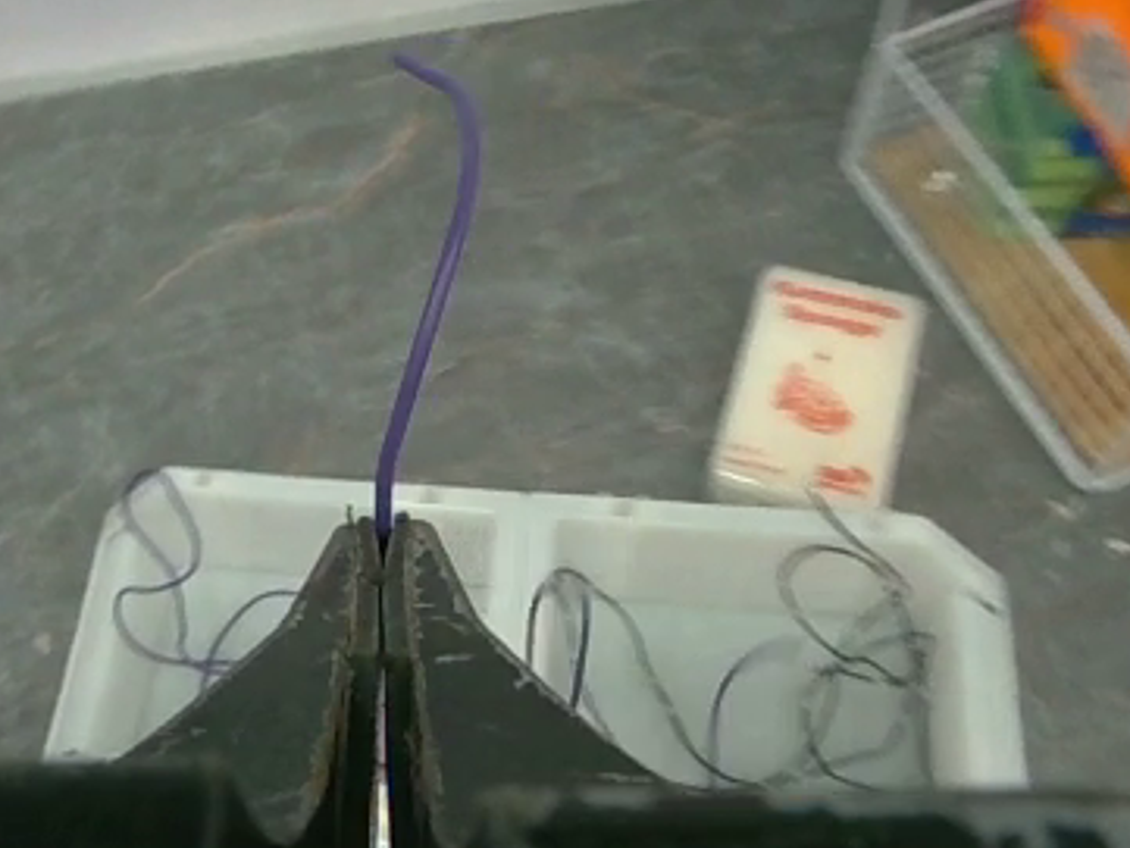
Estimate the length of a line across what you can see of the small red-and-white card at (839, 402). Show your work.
Physical span ≈ 6.9 cm
Endpoints: (735, 379), (902, 417)
Span in pixels = √((902 − 735)² + (417 − 379)²) = 171 px
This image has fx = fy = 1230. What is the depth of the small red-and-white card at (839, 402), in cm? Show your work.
Distance from the camera = focal length × physical span ÷ span in pixels = 1230 × 6.9 ÷ 171 = 49.6 cm
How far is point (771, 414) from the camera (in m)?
0.513
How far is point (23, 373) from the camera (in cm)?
60.2
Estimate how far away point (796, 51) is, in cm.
64.8
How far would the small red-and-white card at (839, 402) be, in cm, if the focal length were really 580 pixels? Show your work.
Distance from the camera = focal length × physical span ÷ span in pixels = 580 × 6.9 ÷ 171 = 23.4 cm
